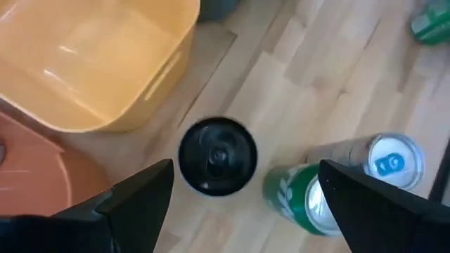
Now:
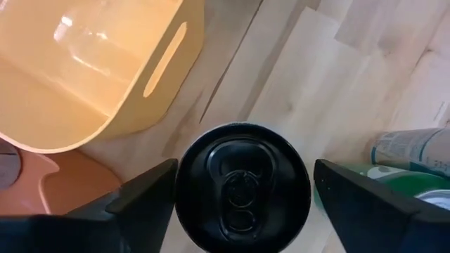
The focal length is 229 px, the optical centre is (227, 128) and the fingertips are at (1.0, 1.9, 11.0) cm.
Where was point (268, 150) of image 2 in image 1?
[235, 134]
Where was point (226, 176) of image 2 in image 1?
[211, 146]
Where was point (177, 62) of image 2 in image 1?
[168, 79]
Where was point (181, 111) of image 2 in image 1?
[162, 120]
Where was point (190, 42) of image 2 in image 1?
[178, 67]
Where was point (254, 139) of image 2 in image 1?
[228, 128]
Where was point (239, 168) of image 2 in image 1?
[219, 141]
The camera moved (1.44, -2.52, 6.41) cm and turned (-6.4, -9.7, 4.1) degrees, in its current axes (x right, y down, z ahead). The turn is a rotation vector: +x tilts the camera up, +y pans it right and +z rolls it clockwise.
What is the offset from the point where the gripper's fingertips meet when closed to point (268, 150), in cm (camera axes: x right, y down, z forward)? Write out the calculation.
In image 1: (235, 134)
Lens distortion: small
Without the rotation = (235, 134) rotated by (6.4, 9.7, -4.1) degrees = (274, 106)
Parallax in y = 106 - 150 = -44 px
Pixels from centre = 106 - 128 = -22 px
Depth = (focal length * move down - pixels from centre * move ahead) / parallax = (229 * (-2.52) - (-22) * 6.41) / (-44) = (-577.08 - (-141.02)) / (-44) = -436.06 / (-44) = 9.9 cm
Right of the camera = (x - centre x) * depth / focal length = (268 - 227) * 9.9 / 229 = 1.8 cm
Down from the camera = (y - centre y) * depth / focal length = (150 - 128) * 9.9 / 229 = 1.0 cm
Offset = (right, down, depth) - fingertips = (1.8, 1.0, 9.9) - (1.0, 1.9, 11.0) = (0.8, -0.9, -1.1) cm
Is that point where the fingertips would close? maybe
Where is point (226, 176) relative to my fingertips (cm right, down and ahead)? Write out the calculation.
In image 1: (211, 146)
Lens distortion: small
Without the rotation = (211, 146) rotated by (6.4, 9.7, -4.1) degrees = (250, 120)
Parallax in y = 120 - 176 = -56 px
Pixels from centre = 120 - 128 = -8 px
Depth = (focal length * move down - pixels from centre * move ahead) / parallax = (229 * (-2.52) - (-8) * 6.41) / (-56) = (-577.08 - (-51.28)) / (-56) = -525.8 / (-56) = 9.4 cm
Right of the camera = (x - centre x) * depth / focal length = (226 - 227) * 9.4 / 229 = 0.0 cm
Down from the camera = (y - centre y) * depth / focal length = (176 - 128) * 9.4 / 229 = 2.0 cm
Offset = (right, down, depth) - fingertips = (0.0, 2.0, 9.4) - (1.0, 1.9, 11.0) = (-1.0, 0.1, -1.6) cm
Is that point where the fingertips would close? yes
